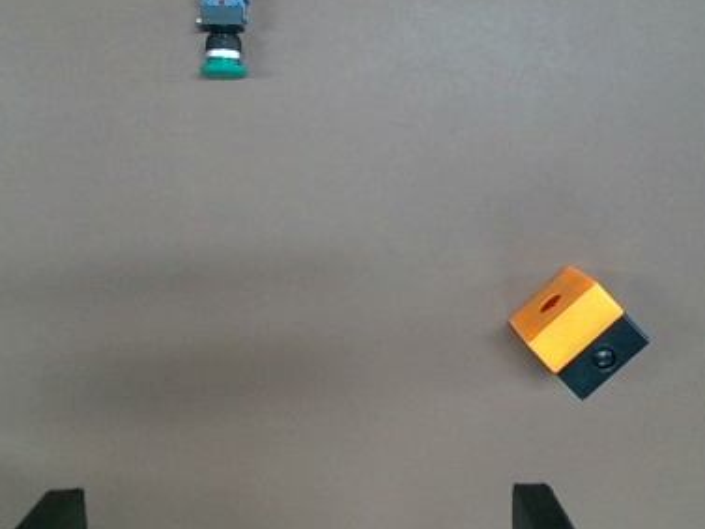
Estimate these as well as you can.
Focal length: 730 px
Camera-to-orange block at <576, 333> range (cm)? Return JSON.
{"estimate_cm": 56.1}
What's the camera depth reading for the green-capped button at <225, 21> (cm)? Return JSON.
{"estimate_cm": 56.7}
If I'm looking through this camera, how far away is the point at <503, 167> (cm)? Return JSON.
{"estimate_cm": 61.2}
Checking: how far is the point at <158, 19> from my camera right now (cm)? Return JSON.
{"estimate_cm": 59.2}
